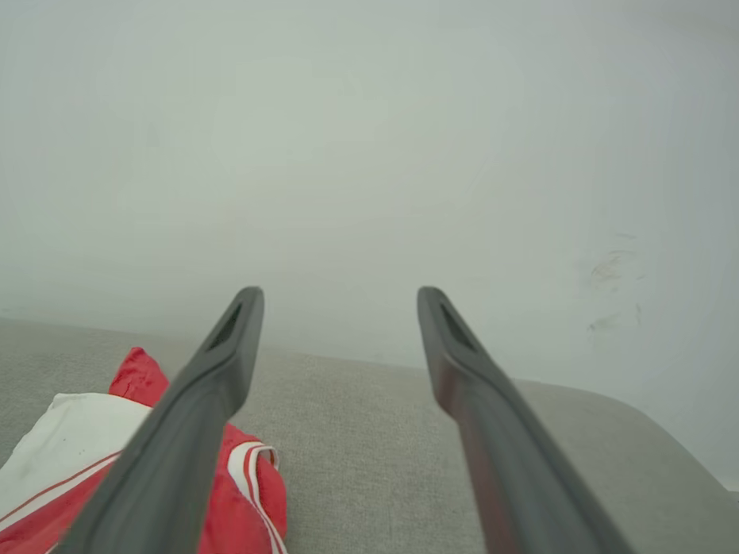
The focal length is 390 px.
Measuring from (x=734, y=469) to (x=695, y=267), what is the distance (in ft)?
1.410

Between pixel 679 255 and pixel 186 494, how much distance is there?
0.770 metres

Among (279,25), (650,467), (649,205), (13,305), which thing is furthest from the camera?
(13,305)

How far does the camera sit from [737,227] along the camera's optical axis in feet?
2.025

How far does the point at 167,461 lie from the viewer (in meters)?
0.061

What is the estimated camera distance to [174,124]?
587mm

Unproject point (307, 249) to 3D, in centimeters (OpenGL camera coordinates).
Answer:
(-10.4, 4.6, -64.0)

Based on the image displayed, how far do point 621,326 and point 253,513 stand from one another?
2.197 ft

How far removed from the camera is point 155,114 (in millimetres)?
583

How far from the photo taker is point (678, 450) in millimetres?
414

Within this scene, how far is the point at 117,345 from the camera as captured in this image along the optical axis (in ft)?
1.482

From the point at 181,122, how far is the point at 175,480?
0.653 m

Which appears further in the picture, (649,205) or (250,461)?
(649,205)

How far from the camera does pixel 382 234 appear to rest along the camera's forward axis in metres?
0.630

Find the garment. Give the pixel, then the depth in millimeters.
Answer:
[68, 454], 263 millimeters

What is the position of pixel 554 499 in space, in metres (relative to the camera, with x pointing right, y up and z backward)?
(0.027, -0.033, -0.058)

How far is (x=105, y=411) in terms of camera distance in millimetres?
310

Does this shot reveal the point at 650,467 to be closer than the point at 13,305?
Yes
